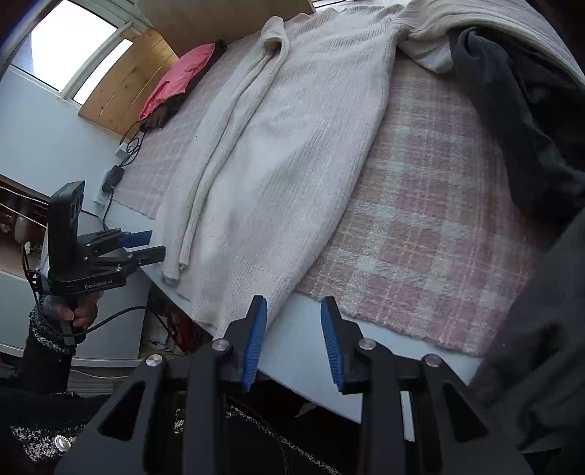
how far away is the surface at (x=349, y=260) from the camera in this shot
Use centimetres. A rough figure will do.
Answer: 16 centimetres.
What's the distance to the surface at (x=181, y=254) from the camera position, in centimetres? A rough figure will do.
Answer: 24 centimetres.
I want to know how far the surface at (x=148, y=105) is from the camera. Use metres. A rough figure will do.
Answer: 0.45 metres.
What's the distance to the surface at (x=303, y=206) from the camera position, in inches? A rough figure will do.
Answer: 7 inches.
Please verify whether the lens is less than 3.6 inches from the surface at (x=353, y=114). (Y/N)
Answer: N.
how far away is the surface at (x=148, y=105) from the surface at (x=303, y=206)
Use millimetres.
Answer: 624 millimetres.
